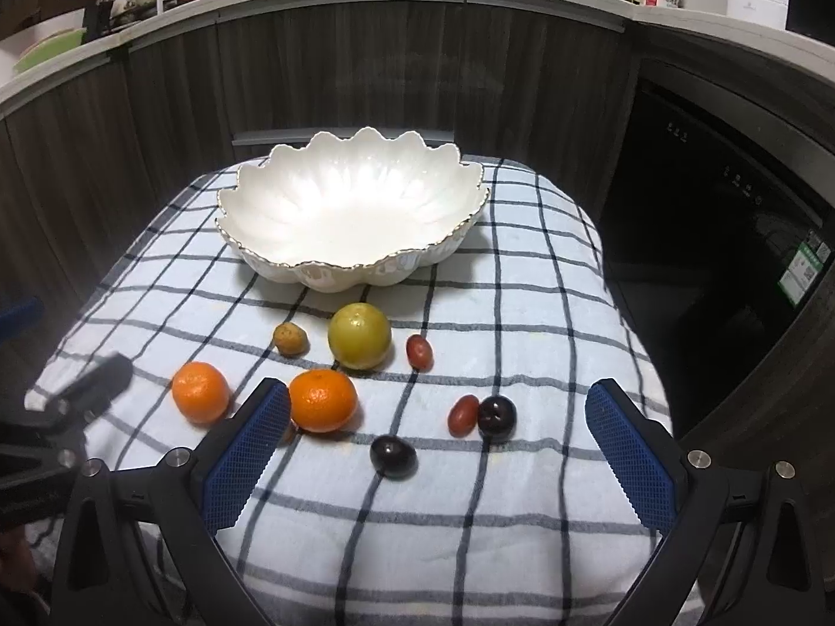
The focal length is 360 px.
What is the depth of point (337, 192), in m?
0.448
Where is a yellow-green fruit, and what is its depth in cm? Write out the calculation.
Location: (358, 335)
Edge pixels: (359, 302), (359, 370)
Size in pixels = 370 - 302 = 68 px
Real size ≈ 4.9 cm
Distance = focal length · real size / size in pixels = 360 · 4.9 / 68 = 25.9 cm
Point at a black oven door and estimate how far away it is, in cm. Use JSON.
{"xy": [727, 221], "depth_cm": 40.4}
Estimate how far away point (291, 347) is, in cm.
25.6
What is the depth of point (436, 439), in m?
0.220
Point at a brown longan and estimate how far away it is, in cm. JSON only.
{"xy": [292, 338], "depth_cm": 25.5}
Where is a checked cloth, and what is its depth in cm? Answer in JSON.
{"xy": [520, 313], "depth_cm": 30.9}
